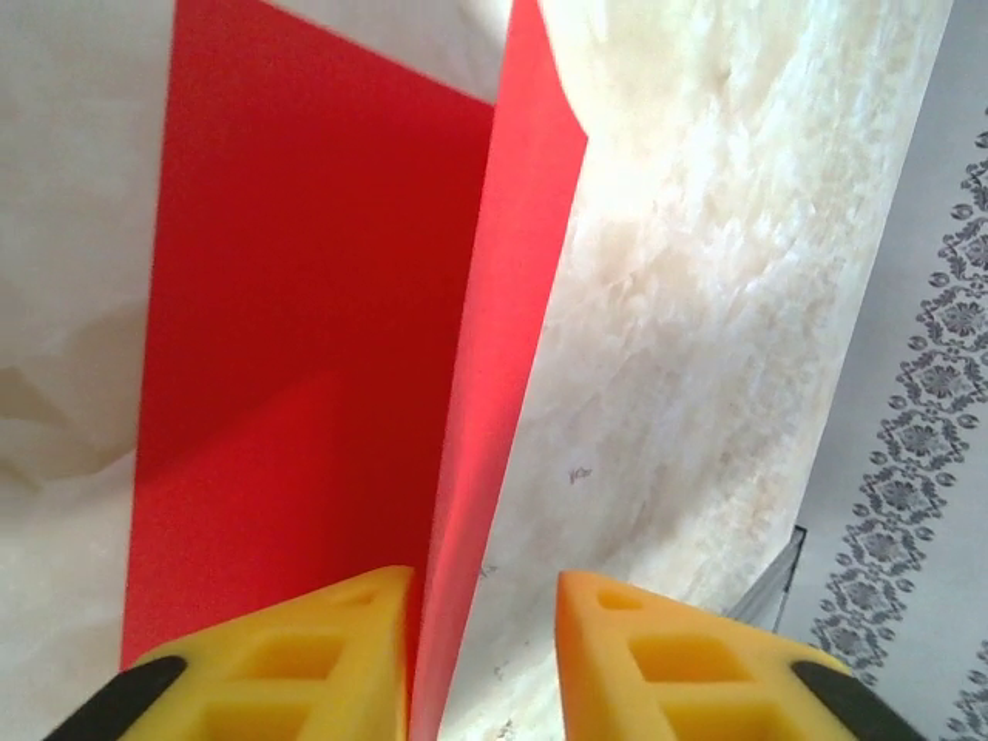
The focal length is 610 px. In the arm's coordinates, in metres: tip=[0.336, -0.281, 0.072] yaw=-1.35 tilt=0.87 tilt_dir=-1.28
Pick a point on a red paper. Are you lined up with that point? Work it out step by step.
Red paper: pixel (320, 232)
Going straight down, the gripper lands at: (287, 471)
Offset right in the image ≈ 0.013 m
Offset up in the image ≈ 0.048 m
Image right, in the arm's axes = (cos(yaw), sin(yaw)) = (cos(-1.35), sin(-1.35)) = (0.219, -0.976)
Image up, in the arm's axes = (-sin(yaw), cos(yaw)) = (0.976, 0.219)
Move = offset right * image right + offset up * image up = 0.013 * (0.219, -0.976) + 0.048 * (0.976, 0.219) = (0.050, -0.002) m
Goal = tip + move = (0.336, -0.281) + (0.050, -0.002) = (0.386, -0.283) m
Distance to move = sqrt(0.050^2 + (-0.002)^2) = 0.050 m
Lined up (within 0.02 m)? 0.050 >= 0.02, so no
